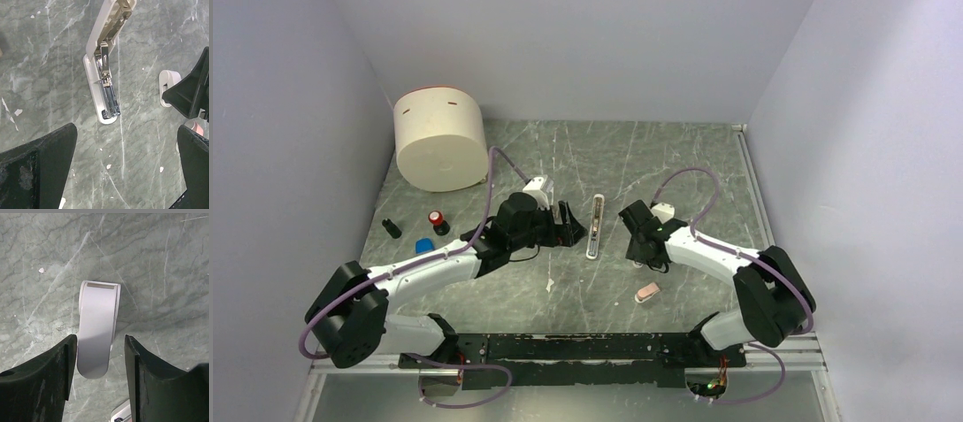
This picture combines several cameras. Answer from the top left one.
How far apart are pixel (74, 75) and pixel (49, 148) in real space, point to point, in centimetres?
Around 17.9 centimetres, point to point.
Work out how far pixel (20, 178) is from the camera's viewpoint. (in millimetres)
82 millimetres.
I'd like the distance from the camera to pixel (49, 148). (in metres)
It's roughly 0.106 metres from the lens.
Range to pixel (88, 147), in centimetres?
Pixel (88, 147) sits about 27.2 centimetres away.
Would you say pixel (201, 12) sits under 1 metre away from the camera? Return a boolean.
True
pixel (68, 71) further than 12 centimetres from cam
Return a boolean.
True
